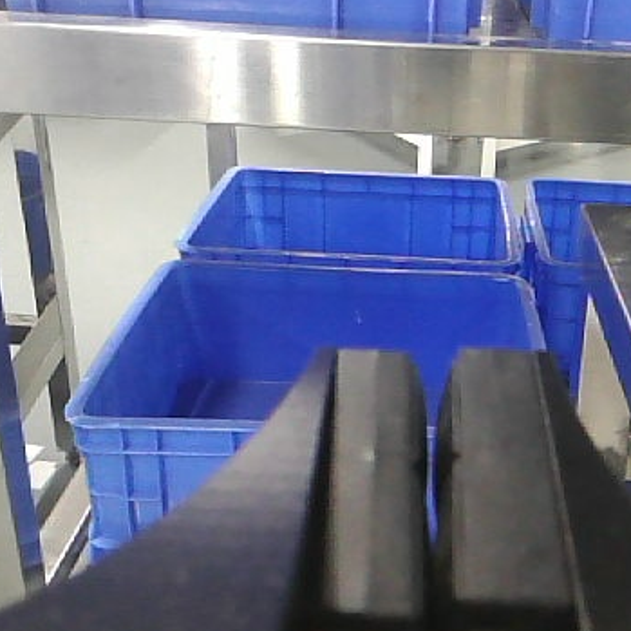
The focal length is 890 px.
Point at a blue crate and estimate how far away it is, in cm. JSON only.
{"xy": [264, 216], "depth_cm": 123.8}
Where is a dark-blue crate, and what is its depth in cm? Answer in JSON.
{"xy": [554, 216], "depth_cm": 116.7}
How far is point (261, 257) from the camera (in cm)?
100.3
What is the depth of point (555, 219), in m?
1.16
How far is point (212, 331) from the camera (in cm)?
101.3
